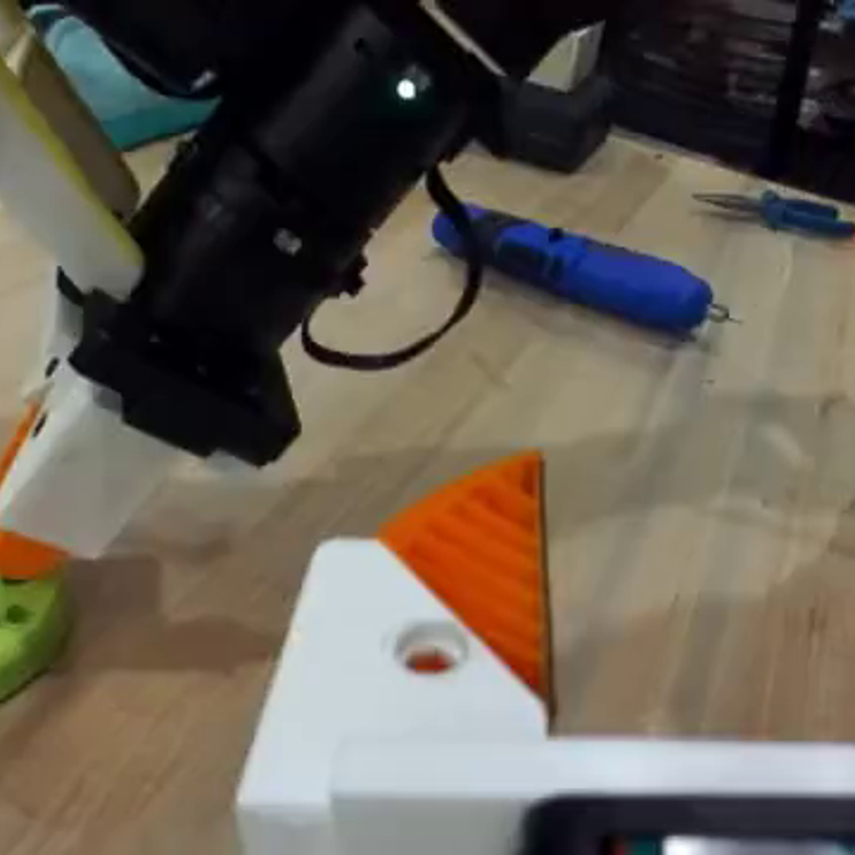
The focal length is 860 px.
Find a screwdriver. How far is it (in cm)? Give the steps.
Location: (625, 283)
Edge pixels: (588, 305), (605, 245)
Apparent span = √((605 − 588)² + (305 − 245)²) = 62 px
Real span ≈ 4.3 cm
Depth = focal length × real span / apparent span = 860 × 4.3 / 62 = 59.6 cm
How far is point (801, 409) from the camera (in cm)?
55.0
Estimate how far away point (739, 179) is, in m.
0.93
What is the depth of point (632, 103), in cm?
178.5
